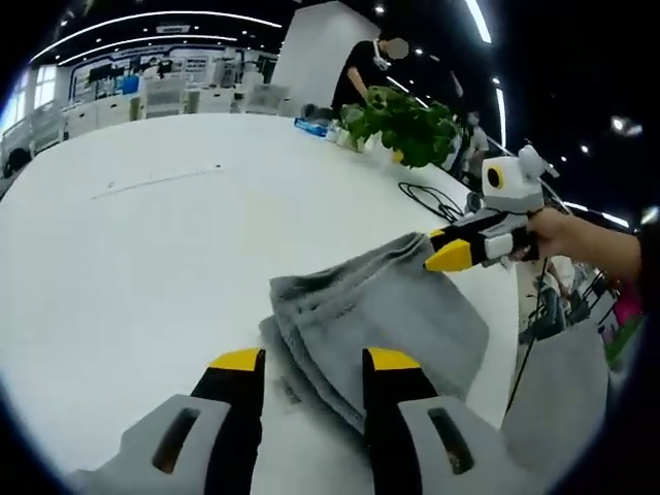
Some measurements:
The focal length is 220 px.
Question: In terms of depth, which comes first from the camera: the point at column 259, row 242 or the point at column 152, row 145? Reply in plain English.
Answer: Pretty sure it's the point at column 259, row 242.

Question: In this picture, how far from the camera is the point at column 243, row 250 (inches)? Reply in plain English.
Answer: Roughly 9 in.

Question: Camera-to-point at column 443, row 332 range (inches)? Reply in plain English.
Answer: I'd say 6 in.

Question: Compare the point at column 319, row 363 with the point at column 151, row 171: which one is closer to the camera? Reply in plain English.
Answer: Pretty sure it's the point at column 319, row 363.

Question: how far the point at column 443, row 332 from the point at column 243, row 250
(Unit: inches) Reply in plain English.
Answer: 8 in

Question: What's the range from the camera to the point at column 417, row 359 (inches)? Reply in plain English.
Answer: The camera is 5 in from the point at column 417, row 359.

